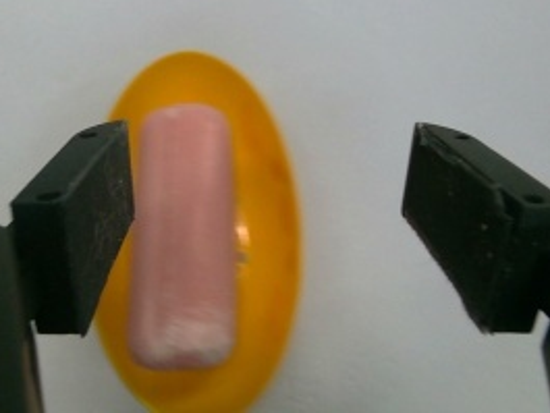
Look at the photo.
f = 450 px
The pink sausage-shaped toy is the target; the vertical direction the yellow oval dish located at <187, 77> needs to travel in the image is down.
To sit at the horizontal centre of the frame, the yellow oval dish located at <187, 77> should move right.
